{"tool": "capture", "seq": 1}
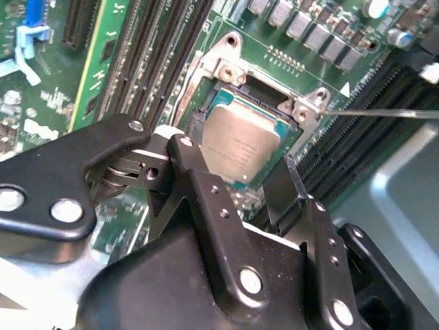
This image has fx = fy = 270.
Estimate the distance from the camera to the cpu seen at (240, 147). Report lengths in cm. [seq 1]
15.5 centimeters
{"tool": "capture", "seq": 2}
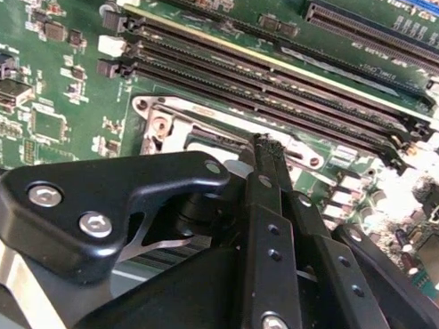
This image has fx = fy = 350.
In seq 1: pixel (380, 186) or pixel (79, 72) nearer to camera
pixel (79, 72)
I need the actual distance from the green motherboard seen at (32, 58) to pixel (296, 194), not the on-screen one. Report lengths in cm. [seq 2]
14.0 centimeters
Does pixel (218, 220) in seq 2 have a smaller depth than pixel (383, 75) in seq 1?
yes
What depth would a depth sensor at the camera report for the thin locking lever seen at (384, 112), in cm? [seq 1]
11.1 centimeters
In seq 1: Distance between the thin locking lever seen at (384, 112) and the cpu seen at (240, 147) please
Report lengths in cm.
7.2 centimeters
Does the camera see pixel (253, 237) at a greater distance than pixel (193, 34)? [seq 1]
no
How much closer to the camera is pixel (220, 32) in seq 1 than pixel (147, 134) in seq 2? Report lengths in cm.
5.3 centimeters
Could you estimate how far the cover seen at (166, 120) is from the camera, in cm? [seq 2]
17.6 centimeters
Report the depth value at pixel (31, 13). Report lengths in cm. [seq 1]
11.8 centimeters
